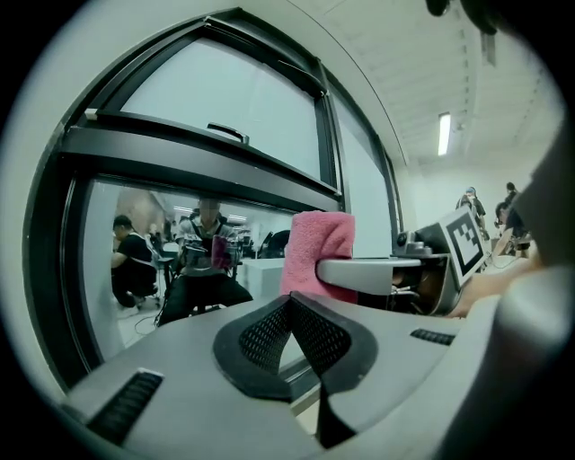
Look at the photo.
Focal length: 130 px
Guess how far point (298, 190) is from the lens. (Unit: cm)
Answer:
41.1 cm
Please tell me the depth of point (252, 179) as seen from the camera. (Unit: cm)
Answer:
31.3 cm
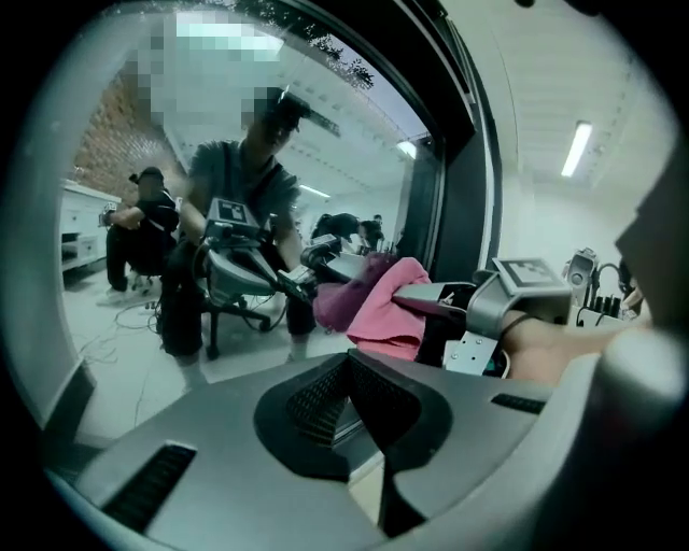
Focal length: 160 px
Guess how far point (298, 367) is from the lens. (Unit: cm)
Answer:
7.9 cm
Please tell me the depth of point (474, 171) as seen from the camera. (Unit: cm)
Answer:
25.8 cm
